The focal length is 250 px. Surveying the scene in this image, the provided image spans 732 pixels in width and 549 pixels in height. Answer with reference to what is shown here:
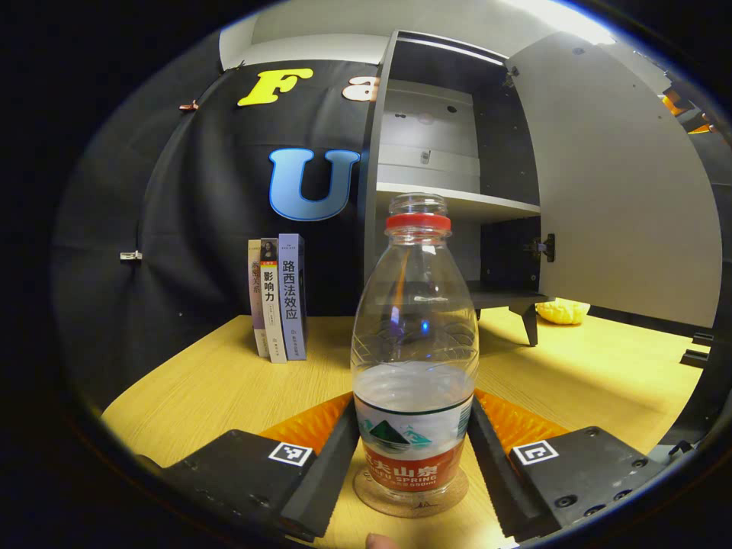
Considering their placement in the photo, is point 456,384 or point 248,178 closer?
point 456,384

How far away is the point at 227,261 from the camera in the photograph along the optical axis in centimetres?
73.4

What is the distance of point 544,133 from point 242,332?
0.90 m

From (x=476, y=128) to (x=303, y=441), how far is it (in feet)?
3.08

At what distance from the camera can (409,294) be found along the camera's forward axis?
10.0 centimetres

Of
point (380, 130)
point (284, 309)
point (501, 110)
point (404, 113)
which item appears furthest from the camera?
point (404, 113)

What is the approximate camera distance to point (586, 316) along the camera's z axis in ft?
1.86

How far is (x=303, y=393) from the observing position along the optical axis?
12.68 inches

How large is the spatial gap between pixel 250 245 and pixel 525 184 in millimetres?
600

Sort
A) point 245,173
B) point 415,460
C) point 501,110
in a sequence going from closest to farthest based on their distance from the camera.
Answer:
1. point 415,460
2. point 501,110
3. point 245,173

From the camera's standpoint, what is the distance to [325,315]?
2.652ft

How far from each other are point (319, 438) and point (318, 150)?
0.89 metres

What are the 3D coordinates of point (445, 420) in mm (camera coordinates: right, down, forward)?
(32, 75, 87)

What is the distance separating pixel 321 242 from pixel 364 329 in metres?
0.71

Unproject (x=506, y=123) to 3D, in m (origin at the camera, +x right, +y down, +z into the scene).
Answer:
(0.362, -0.487, 0.471)

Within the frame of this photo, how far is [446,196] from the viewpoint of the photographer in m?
0.35

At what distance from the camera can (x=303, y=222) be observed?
0.76m

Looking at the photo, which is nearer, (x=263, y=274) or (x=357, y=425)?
(x=357, y=425)

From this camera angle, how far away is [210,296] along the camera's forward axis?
73.7 centimetres

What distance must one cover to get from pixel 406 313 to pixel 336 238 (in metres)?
0.72

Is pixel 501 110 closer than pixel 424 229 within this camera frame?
No

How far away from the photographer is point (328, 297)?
802mm

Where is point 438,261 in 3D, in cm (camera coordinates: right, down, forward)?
(3.2, -0.6, 10.5)
